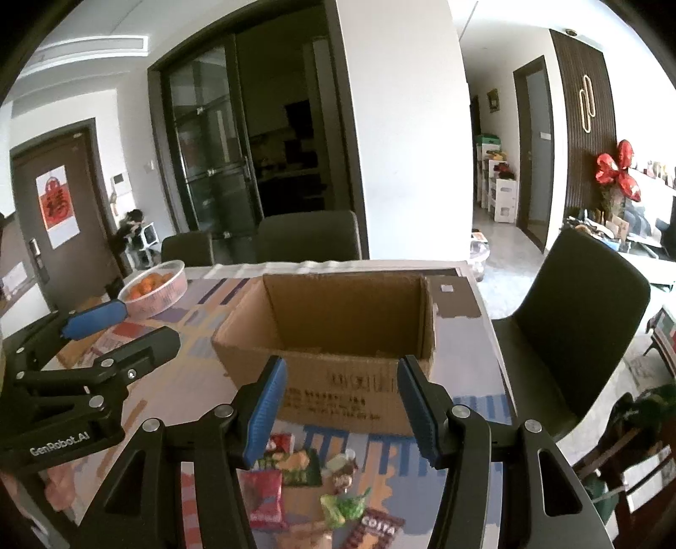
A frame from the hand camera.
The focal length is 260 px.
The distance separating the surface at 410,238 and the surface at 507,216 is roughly 2.4 metres.
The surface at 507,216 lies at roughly 2.9 metres from the camera.
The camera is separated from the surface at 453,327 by 0.4 metres.
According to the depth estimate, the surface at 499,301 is 1.6 metres from the camera.
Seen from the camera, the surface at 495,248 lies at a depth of 2.3 metres.
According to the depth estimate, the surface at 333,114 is 1.3 metres from the camera.
